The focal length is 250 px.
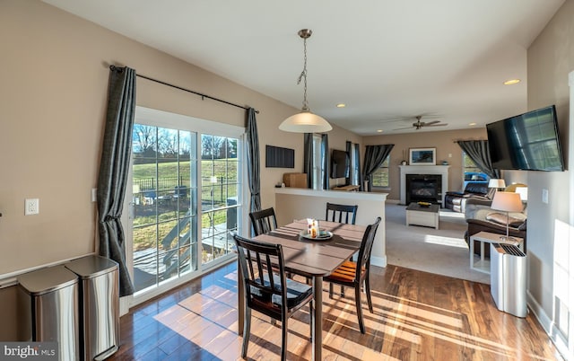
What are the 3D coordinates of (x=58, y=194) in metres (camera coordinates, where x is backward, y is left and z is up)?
(-2.09, 1.88, -0.11)

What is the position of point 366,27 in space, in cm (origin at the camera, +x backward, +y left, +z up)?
(-229, -72, 138)

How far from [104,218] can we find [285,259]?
5.56 feet

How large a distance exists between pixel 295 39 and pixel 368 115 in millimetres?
4067

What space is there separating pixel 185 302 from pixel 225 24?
2.79 m

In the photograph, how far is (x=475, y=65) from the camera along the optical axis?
310 centimetres

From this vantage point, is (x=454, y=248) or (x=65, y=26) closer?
(x=65, y=26)

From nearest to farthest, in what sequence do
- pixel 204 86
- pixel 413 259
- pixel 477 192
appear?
pixel 204 86
pixel 413 259
pixel 477 192

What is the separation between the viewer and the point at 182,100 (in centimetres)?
300

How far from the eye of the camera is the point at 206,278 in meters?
3.29

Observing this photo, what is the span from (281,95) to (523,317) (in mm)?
4170

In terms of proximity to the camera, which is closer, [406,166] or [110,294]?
[110,294]

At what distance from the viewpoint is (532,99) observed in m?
2.61

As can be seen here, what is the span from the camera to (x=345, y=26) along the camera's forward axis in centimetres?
228

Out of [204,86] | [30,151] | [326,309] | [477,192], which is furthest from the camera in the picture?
[477,192]

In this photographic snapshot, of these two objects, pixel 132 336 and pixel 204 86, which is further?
pixel 204 86

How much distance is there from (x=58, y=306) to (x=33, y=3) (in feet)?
7.32

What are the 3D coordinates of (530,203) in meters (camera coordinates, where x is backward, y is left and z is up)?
(-2.64, -2.54, -0.24)

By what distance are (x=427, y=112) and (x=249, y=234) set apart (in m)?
4.84

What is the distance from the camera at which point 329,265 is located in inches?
72.7

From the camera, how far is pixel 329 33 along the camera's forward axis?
2.39 meters

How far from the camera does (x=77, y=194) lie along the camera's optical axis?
86.4 inches

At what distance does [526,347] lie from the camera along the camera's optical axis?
202cm
